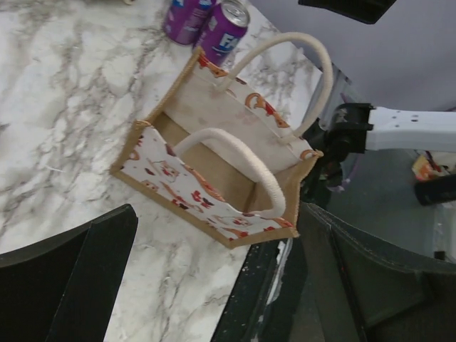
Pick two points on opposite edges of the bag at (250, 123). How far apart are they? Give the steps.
Actual size ~ 28.5 cm
Opposite edges: (189, 221), (306, 35)
Size in the image = sqrt((306 - 189)**2 + (221 - 35)**2) = 220 px
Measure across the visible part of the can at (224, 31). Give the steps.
Actual size ~ 5.9 cm
Opposite edges: (208, 18), (238, 42)
Size in the image = sqrt((238 - 208)**2 + (42 - 18)**2) = 38 px
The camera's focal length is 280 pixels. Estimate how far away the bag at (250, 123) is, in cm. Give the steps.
Distance from the camera = focal length * actual size / size in the image = 280 * 28.5 / 220 = 36.3 cm
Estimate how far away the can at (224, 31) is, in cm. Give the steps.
Distance from the camera = focal length * actual size / size in the image = 280 * 5.9 / 38 = 43.5 cm
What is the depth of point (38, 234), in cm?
32.7
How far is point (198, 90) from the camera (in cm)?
37.2
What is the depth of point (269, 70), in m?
0.619
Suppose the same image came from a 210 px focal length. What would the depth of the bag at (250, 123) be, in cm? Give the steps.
Distance from the camera = focal length * actual size / size in the image = 210 * 28.5 / 220 = 27.2 cm
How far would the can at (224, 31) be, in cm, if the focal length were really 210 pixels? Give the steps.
Distance from the camera = focal length * actual size / size in the image = 210 * 5.9 / 38 = 32.6 cm
